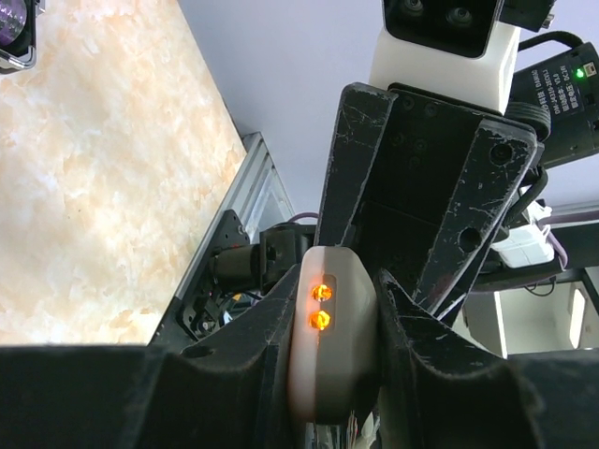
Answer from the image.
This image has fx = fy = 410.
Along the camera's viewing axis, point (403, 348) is 7.4 centimetres out.
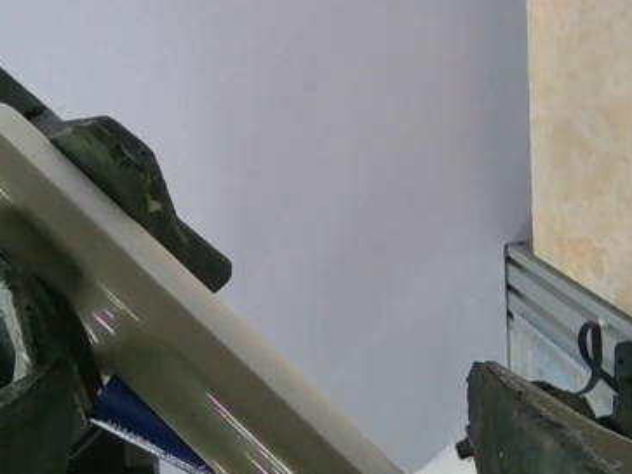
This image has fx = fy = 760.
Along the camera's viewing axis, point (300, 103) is 69.0 centimetres out.
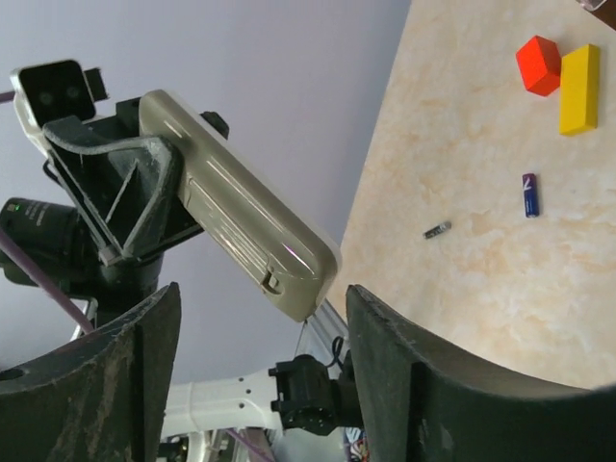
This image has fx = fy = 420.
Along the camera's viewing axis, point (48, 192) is 66.5 centimetres out.
